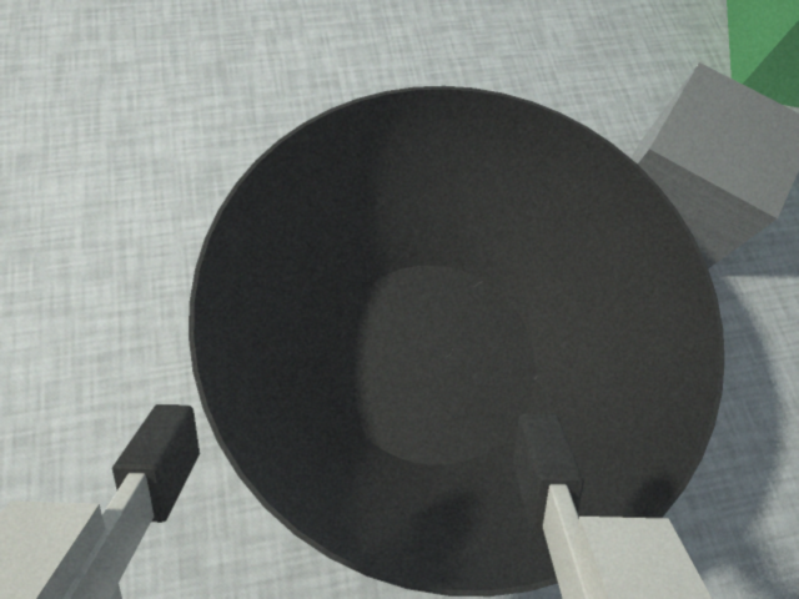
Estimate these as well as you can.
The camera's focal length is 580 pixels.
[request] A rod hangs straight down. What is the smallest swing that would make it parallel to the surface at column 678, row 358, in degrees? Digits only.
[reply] 20
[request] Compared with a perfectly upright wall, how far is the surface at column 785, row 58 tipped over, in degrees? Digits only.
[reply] 0
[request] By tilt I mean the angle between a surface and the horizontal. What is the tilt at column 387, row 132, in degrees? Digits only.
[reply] 70
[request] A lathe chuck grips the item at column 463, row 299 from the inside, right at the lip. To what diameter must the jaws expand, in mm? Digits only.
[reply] 156
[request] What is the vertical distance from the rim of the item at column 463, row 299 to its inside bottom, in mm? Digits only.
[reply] 66
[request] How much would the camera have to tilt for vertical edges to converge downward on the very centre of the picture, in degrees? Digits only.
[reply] 22
